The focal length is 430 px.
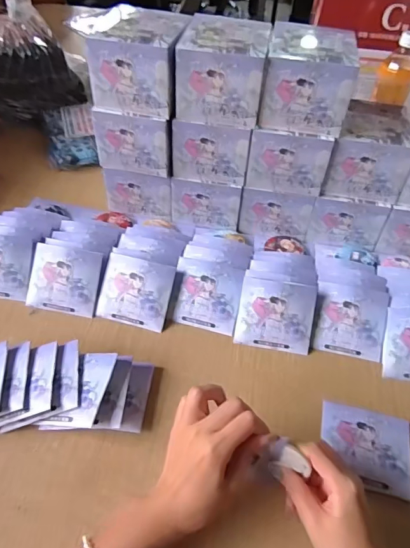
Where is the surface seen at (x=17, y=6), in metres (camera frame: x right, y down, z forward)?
(-0.363, -0.518, 0.832)

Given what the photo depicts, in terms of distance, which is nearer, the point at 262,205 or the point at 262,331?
the point at 262,331

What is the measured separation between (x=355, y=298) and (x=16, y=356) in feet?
1.353

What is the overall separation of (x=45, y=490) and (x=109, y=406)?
0.318ft

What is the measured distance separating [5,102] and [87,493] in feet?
2.352

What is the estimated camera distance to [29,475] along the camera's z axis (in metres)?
0.425

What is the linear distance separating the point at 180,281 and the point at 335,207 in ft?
0.833

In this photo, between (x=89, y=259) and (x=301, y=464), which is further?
(x=89, y=259)

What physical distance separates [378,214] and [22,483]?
0.560m

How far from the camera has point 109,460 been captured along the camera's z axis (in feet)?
1.461

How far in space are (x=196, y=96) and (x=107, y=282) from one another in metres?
0.262

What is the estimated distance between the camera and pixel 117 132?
59.3cm

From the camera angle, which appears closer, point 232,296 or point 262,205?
point 232,296

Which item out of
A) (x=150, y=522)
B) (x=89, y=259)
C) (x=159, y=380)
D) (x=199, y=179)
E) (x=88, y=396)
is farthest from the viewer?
(x=199, y=179)

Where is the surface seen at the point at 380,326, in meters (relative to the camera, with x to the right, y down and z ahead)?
(0.218, 0.066, 0.544)

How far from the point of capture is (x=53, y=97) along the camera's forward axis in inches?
32.38

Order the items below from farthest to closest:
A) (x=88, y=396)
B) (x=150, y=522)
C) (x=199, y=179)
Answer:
(x=199, y=179) → (x=88, y=396) → (x=150, y=522)

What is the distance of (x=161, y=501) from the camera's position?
365 mm

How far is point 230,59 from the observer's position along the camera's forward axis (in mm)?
503

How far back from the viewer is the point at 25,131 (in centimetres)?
82.6

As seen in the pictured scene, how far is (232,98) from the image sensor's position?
1.758 feet

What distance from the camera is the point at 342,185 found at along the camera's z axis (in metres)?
0.605

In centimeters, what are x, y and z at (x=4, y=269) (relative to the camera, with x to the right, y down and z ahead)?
(-26.8, -0.6, 57.1)
